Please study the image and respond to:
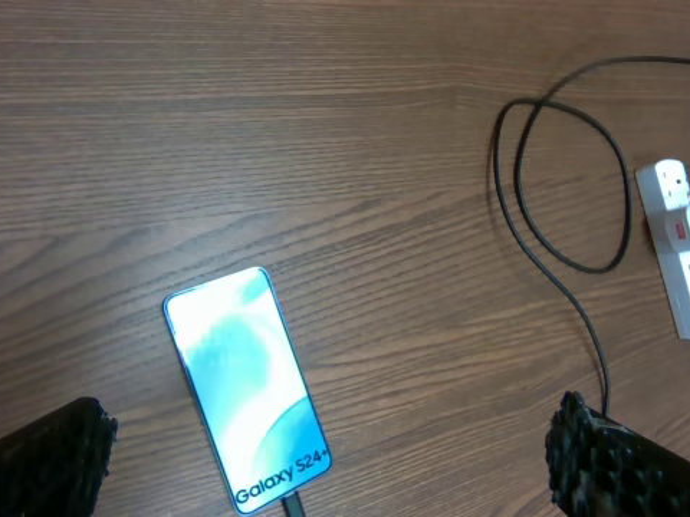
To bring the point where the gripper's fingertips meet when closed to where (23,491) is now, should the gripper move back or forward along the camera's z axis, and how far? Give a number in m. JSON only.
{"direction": "back", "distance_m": 0.024}

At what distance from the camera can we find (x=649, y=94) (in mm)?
589

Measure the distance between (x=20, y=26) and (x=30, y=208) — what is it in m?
0.12

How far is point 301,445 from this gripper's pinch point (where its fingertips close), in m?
0.26

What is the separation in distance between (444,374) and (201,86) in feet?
1.00

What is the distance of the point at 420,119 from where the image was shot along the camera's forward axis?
43.0 centimetres

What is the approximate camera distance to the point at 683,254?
52.6 cm

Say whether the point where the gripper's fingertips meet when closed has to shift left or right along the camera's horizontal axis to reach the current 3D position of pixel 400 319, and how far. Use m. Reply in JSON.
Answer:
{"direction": "right", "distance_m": 0.049}

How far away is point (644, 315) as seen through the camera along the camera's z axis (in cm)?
52.3

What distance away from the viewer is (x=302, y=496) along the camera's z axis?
0.34 metres

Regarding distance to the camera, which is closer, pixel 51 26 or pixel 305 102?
pixel 51 26

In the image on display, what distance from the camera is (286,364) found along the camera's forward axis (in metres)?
0.34

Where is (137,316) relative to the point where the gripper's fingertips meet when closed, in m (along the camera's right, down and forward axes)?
(-0.135, 0.005, 0.212)

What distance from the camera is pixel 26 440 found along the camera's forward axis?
72 mm

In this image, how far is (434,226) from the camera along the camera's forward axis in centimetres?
42.0

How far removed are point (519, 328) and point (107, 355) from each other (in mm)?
351

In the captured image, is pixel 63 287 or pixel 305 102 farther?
pixel 305 102

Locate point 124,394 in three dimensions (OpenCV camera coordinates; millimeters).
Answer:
(-142, 88, 297)

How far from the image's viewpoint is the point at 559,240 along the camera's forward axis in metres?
0.48

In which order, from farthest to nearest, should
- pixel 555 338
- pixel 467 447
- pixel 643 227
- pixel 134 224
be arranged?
pixel 643 227 > pixel 555 338 > pixel 467 447 > pixel 134 224

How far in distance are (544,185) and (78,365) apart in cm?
44.6

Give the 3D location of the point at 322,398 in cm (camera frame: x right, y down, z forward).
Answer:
(-1.7, 10.6, 35.2)

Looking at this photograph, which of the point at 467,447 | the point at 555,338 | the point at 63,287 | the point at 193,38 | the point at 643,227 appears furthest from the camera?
the point at 643,227

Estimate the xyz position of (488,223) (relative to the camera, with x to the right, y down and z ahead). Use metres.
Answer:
(0.136, -0.034, 0.446)

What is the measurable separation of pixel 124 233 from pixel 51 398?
0.11 m

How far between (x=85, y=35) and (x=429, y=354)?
0.35m
